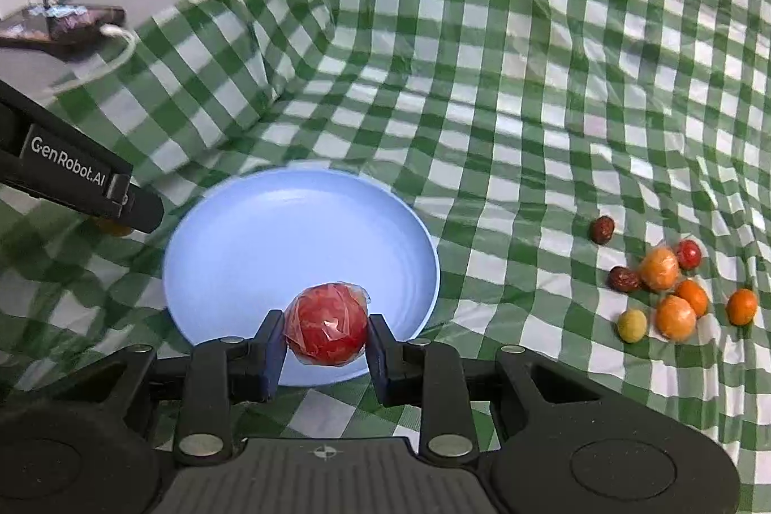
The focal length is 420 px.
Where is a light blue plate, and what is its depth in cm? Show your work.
Pixel: (266, 236)
Endpoints: (165, 256), (435, 251)
Apparent size = sqrt((435 - 165)^2 + (256 - 251)^2) = 270 px
True size ≈ 20.2 cm
Depth = focal length * true size / apparent size = 420 * 20.2 / 270 = 31.4 cm
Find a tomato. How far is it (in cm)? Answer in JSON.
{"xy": [325, 328], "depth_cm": 13.0}
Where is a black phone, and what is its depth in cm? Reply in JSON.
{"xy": [64, 31], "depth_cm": 28.3}
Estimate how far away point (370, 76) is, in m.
0.55
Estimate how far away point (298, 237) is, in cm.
34.2
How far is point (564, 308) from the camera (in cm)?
29.6
